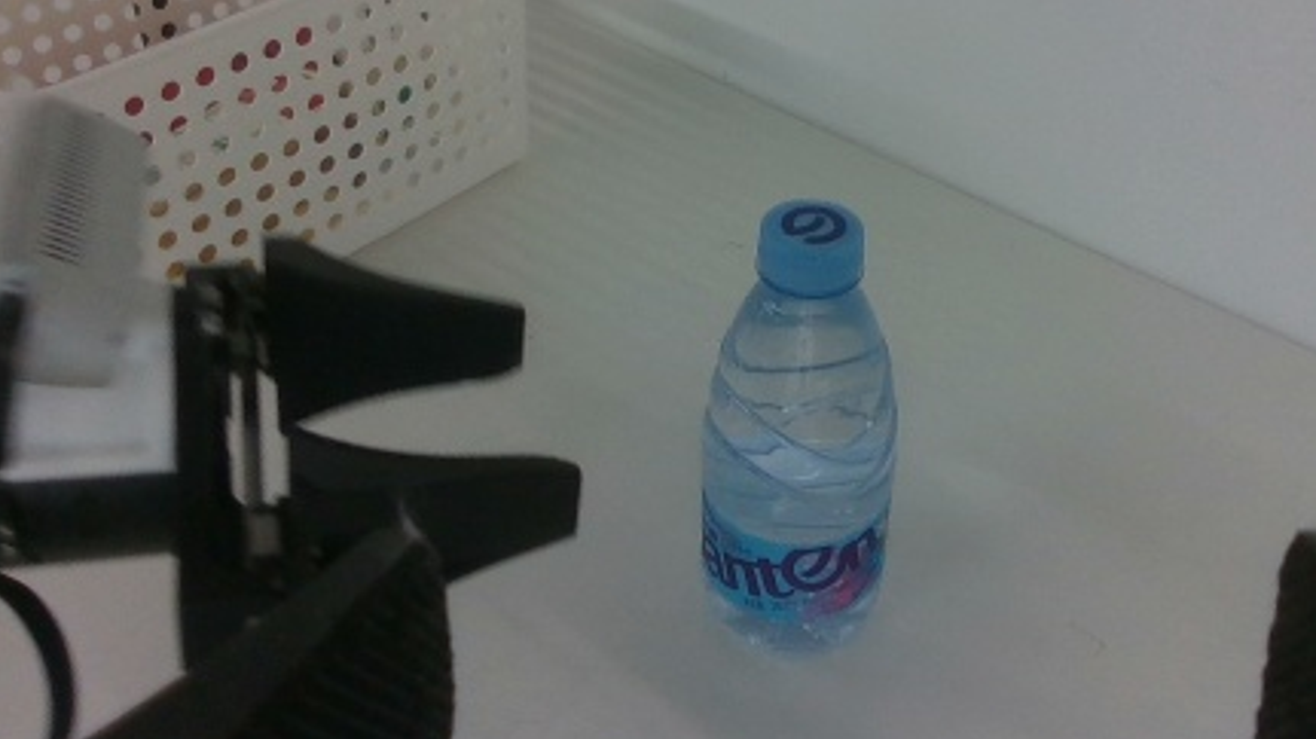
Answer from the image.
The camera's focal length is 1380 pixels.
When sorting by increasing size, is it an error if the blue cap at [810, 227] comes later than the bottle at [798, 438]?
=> yes
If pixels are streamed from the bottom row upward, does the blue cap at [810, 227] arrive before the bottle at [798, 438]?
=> no
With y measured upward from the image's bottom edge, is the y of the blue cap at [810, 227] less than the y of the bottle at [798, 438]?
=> no
